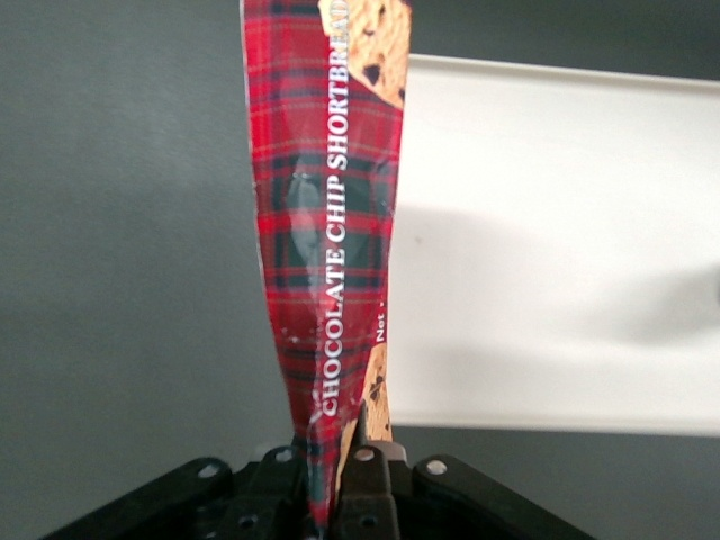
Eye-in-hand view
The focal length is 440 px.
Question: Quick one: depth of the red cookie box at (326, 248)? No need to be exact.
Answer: 10 cm

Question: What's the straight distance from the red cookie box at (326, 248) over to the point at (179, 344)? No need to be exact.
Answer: 25 cm

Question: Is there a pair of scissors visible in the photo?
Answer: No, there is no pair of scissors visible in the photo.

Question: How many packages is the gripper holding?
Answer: The gripper is holding one package.

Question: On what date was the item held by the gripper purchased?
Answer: The photo does not show when the item was purchased, so I cannot tell.

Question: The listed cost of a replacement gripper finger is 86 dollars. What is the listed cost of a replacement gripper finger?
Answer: 86 dollars.

